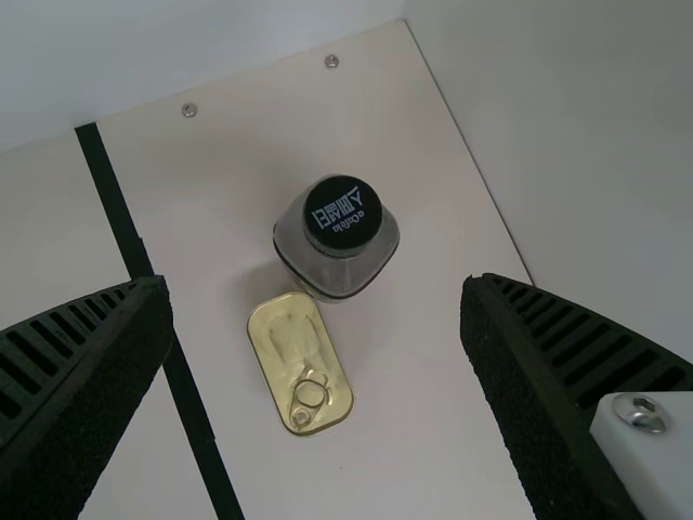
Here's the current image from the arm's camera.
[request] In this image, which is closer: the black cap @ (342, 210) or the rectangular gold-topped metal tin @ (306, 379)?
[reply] The black cap
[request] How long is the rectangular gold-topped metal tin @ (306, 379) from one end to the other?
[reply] 9.8 cm
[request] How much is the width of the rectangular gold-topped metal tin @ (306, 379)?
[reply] 5.3 cm
